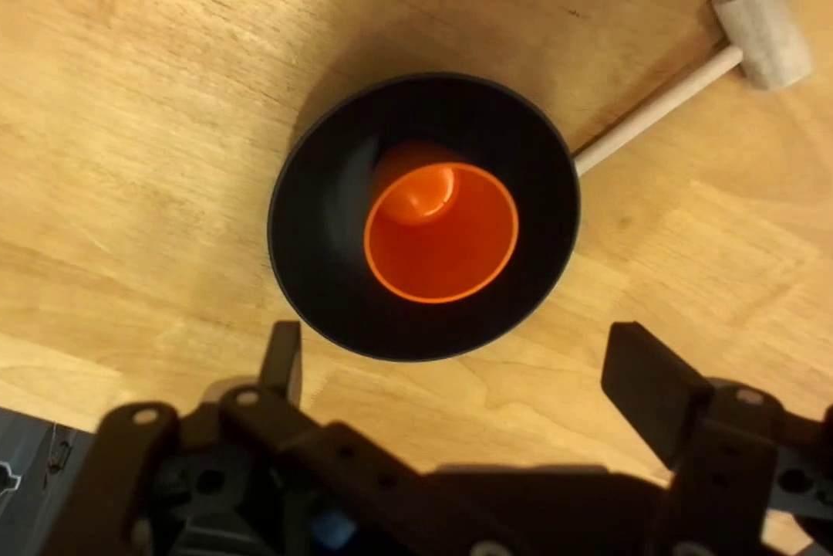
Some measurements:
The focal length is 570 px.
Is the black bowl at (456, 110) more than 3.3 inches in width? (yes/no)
yes
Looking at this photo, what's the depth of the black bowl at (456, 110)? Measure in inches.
12.3 inches
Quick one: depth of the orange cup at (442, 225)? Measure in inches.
14.0 inches
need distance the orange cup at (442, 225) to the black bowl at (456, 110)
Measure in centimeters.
7.3 centimeters
